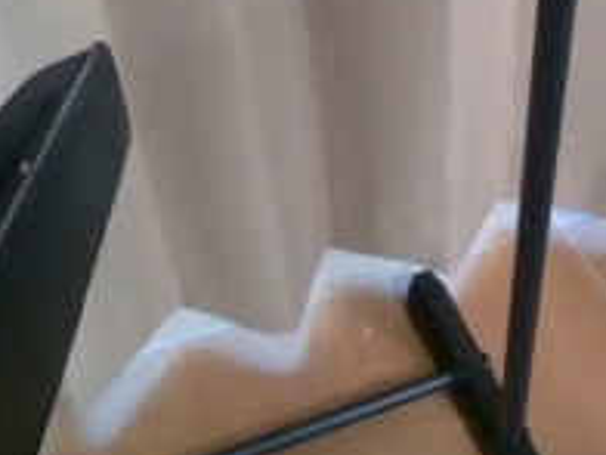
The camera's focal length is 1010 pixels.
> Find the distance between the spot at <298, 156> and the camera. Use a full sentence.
The z-distance from the camera to the spot at <298, 156> is 910mm.
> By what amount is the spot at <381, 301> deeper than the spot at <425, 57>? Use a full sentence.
The spot at <381, 301> sits deeper in the scene than the spot at <425, 57>, by 222mm.
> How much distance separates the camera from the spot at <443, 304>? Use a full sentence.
The distance between the lens and the spot at <443, 304> is 1029mm.
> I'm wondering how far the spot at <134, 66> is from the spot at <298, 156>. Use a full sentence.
The distance of the spot at <298, 156> from the spot at <134, 66> is about 177mm.
